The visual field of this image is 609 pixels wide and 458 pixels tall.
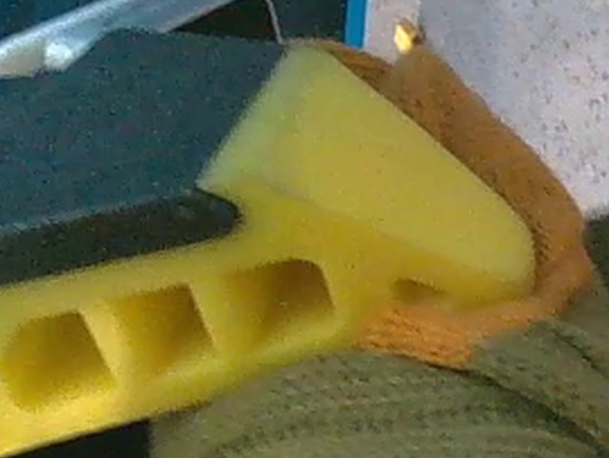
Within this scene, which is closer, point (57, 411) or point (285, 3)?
point (57, 411)

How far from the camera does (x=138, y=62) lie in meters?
0.114

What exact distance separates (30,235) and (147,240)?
0.010 metres

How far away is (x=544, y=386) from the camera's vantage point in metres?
0.079

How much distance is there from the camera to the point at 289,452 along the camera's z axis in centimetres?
8.4

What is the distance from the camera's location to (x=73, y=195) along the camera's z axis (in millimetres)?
88

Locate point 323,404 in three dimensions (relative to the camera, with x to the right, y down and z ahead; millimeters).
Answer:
(2, 17, 86)

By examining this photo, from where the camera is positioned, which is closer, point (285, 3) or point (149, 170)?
point (149, 170)

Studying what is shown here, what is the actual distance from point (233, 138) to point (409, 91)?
0.031 meters

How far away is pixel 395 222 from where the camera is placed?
0.300 feet

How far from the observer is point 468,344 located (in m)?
0.084

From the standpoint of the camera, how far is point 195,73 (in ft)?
0.355

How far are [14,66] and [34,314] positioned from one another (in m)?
0.086

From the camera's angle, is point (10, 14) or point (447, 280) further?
point (10, 14)

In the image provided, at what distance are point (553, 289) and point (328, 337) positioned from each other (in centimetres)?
2.5

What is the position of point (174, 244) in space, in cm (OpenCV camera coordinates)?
(-1.2, 0.2, 8.7)

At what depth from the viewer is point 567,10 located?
1.065 feet

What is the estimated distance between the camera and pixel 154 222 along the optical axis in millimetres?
85

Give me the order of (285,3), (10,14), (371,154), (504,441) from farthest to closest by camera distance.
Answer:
(285,3) → (10,14) → (371,154) → (504,441)

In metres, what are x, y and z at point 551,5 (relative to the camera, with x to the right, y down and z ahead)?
(0.096, -0.087, 0.336)

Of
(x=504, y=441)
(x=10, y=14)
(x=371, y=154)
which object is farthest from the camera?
(x=10, y=14)

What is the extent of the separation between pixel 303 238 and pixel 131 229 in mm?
16
